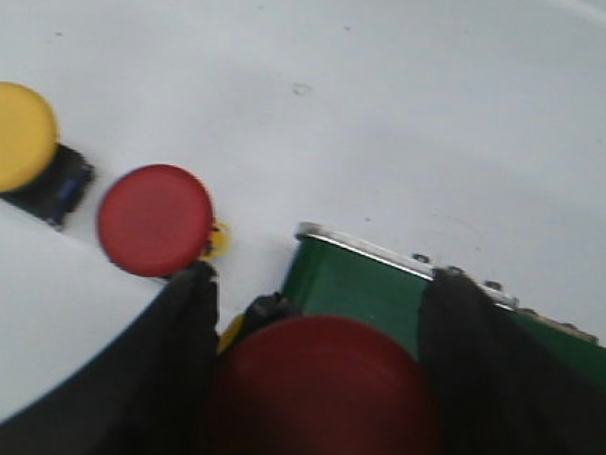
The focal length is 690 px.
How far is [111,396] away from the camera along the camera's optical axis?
0.251 ft

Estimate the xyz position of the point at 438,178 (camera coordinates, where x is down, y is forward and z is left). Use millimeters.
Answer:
(-23, 329, -65)

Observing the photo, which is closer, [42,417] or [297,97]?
[42,417]

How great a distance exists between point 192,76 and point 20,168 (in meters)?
0.113

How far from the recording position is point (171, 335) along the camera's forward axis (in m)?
0.091

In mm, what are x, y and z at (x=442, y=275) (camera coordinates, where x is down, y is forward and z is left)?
(8, 114, -23)

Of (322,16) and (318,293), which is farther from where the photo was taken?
(322,16)

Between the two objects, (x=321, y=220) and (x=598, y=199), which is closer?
(x=321, y=220)

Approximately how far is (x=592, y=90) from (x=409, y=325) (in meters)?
0.187

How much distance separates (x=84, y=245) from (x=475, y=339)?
0.792 ft

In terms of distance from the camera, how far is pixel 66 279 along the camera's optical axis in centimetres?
29.8

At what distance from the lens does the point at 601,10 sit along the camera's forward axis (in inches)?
14.17

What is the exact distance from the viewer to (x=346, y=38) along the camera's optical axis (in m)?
0.337

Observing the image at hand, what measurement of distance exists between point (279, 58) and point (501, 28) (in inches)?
4.67

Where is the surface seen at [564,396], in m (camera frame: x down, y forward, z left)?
(0.018, 0.076, -0.028)

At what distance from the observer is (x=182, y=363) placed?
9.2 cm

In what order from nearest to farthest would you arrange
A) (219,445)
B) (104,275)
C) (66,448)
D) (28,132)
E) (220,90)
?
1. (66,448)
2. (219,445)
3. (28,132)
4. (104,275)
5. (220,90)

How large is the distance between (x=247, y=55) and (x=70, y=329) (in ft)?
0.481

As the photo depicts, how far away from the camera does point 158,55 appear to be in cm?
32.2

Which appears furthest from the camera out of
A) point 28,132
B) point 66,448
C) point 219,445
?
point 28,132

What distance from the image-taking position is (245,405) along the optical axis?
0.101 m

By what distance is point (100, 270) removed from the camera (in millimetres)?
301

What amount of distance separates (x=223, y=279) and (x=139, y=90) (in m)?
0.096
